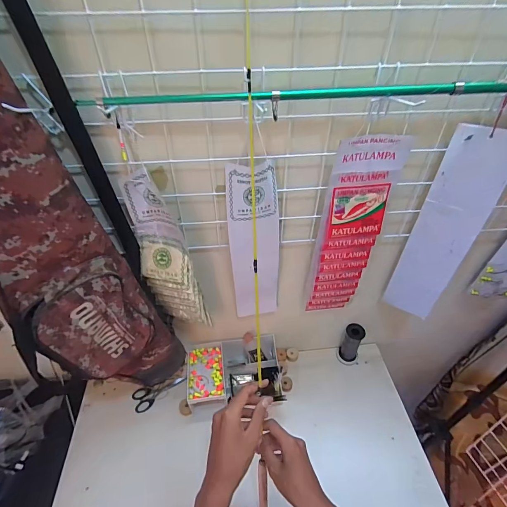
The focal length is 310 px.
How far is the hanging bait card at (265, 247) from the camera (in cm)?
58.3
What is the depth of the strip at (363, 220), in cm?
59.4
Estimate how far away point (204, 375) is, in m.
0.76
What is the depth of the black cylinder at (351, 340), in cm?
85.8
